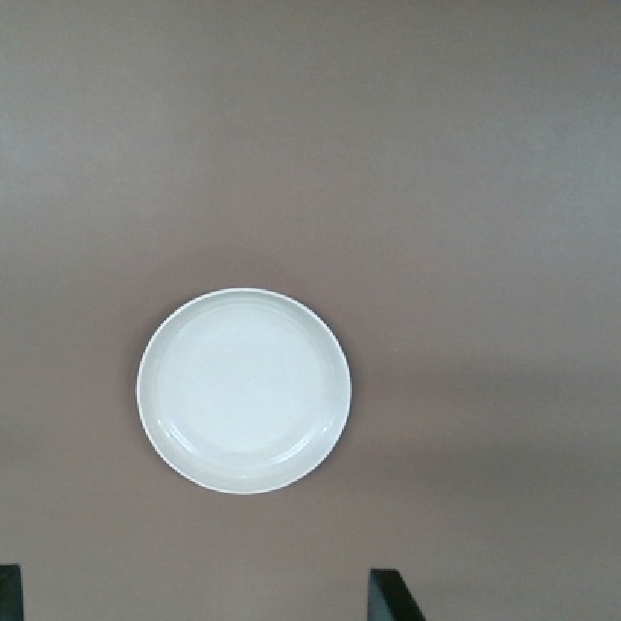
[request] Would the gripper still be short of the bare beige plate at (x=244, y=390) after advancing 60 centimetres in the direction it points?
[reply] nope
[request] quick check: the bare beige plate left or right of the tool tip
[reply] right
